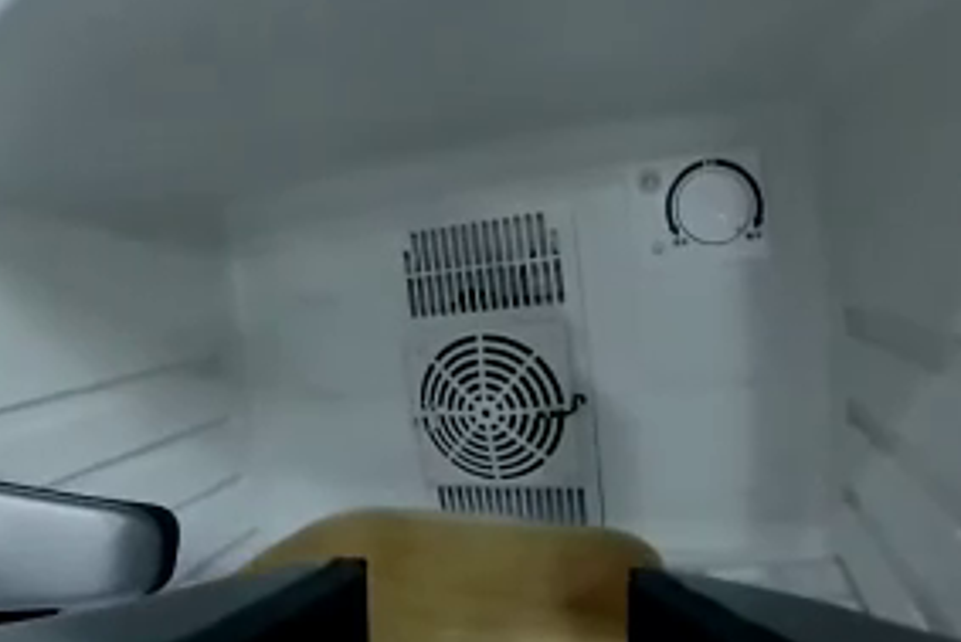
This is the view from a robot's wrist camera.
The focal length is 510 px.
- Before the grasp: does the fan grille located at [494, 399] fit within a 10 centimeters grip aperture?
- Yes.
